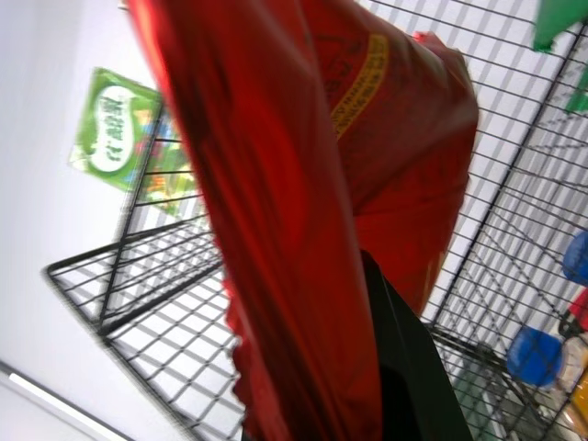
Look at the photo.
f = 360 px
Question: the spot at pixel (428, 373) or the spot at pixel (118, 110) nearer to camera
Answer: the spot at pixel (428, 373)

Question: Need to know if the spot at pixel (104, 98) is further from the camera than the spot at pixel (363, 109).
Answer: yes

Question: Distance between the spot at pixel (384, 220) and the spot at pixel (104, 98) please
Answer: 35.3 inches

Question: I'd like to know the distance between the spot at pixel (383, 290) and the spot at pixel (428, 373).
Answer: 0.7 inches

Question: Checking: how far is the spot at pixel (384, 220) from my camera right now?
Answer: 4.2 inches

